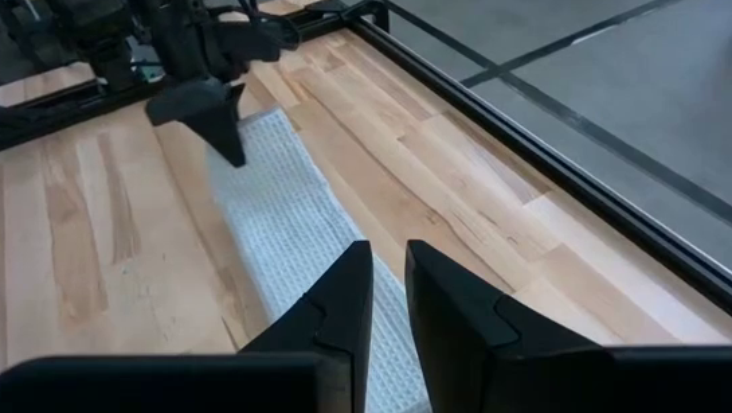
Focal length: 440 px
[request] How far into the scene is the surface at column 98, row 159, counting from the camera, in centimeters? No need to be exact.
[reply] Around 54 centimeters.
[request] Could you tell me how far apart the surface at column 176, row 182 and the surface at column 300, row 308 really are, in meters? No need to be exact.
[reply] Looks like 0.48 meters.
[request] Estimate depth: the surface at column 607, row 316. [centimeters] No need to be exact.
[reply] Close to 37 centimeters.
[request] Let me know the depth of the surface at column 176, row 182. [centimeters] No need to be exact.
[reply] Somewhere near 51 centimeters.
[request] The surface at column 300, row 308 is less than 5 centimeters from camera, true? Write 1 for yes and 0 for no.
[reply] 0
